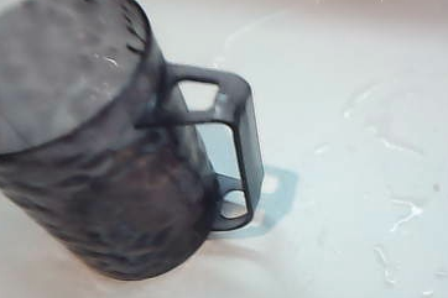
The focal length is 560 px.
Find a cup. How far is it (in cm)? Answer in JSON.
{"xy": [90, 155], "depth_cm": 16.7}
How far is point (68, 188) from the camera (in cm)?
17.5
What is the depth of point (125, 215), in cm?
19.5
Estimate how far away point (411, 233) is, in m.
0.21
